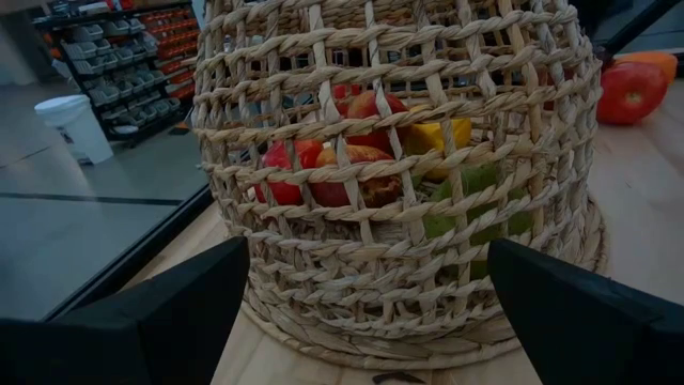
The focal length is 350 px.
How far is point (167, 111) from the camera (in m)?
4.44
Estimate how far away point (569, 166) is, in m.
0.20
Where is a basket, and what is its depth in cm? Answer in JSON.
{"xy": [369, 292], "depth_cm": 20.5}
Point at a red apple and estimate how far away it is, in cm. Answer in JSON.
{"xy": [381, 188], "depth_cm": 19.1}
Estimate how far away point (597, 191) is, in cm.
34.6
